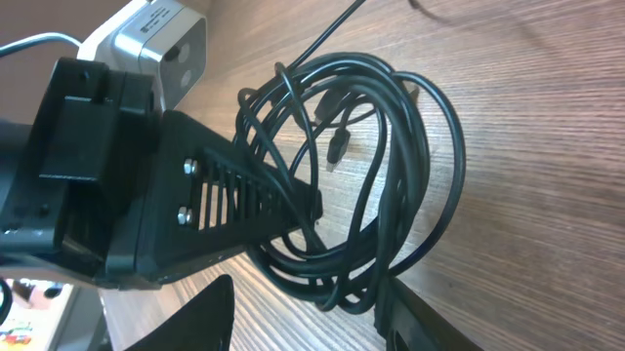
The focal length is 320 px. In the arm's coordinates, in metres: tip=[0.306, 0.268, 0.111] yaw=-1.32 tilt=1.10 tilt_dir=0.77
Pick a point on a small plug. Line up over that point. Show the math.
Small plug: at (339, 140)
Going straight down, the gripper lands at: (365, 297)
Gap right in the picture ≈ -0.078 m
Gap up in the picture ≈ 0.140 m
Picture right, in the arm's axes = (cos(yaw), sin(yaw)) = (cos(-1.32), sin(-1.32)) = (0.248, -0.969)
Picture up, in the arm's axes = (-sin(yaw), cos(yaw)) = (0.969, 0.248)
Move = gap right * picture right + gap up * picture up = -0.078 * (0.248, -0.969) + 0.140 * (0.969, 0.248) = (0.116, 0.110) m
Goal = tip + move = (0.306, 0.268) + (0.116, 0.110) = (0.422, 0.378) m
Distance to move = sqrt(0.116^2 + 0.110^2) = 0.160 m
Lined up already (within 0.02 m)? 0.160 >= 0.02, so no
